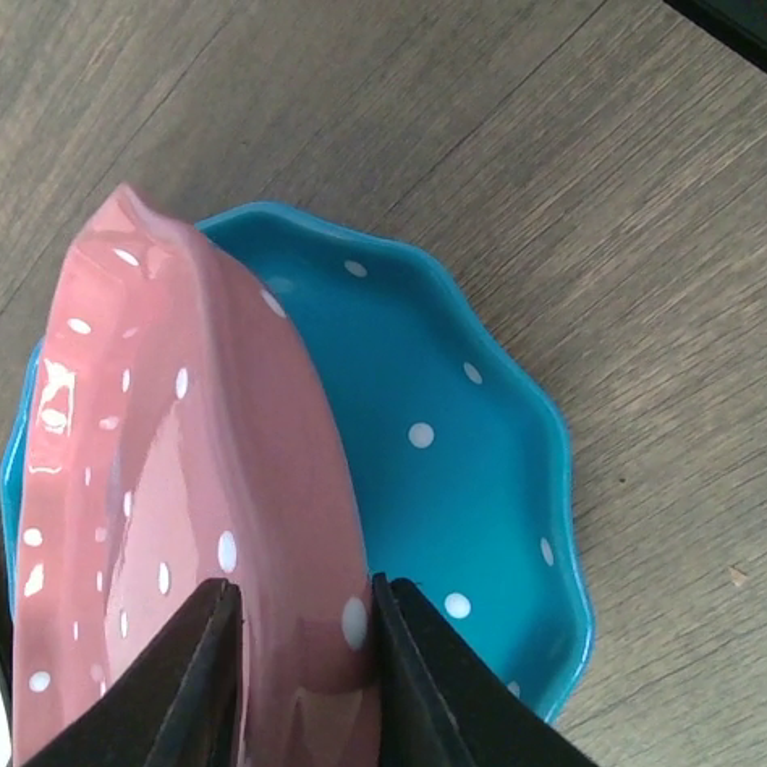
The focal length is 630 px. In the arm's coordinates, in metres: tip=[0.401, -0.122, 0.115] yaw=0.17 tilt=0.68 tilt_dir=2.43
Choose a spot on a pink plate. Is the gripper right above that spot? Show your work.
Pink plate: at (235, 452)
Going straight down, the gripper lands at: (305, 616)
Gap right in the image ~ -0.005 m
Gap up in the image ~ 0.025 m
Image right, in the arm's axes = (cos(yaw), sin(yaw)) = (cos(0.17), sin(0.17)) = (0.986, 0.169)
Image up, in the arm's axes = (-sin(yaw), cos(yaw)) = (-0.169, 0.986)
Move = gap right * image right + gap up * image up = -0.005 * (0.986, 0.169) + 0.025 * (-0.169, 0.986) = (-0.009, 0.024) m
Goal = tip + move = (0.401, -0.122) + (-0.009, 0.024) = (0.392, -0.098) m
Distance to move = sqrt((-0.009)**2 + 0.024**2) = 0.026 m
Lined up (within 0.02 m)? 0.026 >= 0.02, so no
